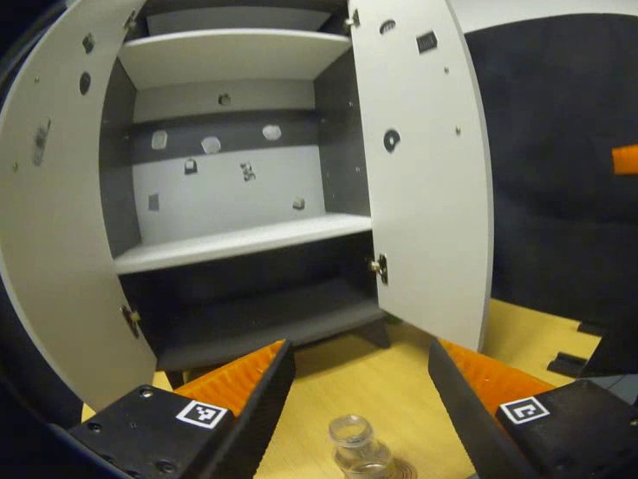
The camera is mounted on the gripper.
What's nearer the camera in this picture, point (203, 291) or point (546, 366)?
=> point (546, 366)
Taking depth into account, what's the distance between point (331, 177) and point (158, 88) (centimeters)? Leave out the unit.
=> 54.8
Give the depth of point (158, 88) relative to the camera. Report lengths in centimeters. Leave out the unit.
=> 52.5
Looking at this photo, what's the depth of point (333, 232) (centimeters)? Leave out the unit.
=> 47.3
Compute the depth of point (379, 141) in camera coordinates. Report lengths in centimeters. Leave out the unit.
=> 43.1
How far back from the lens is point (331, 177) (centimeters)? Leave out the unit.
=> 67.0
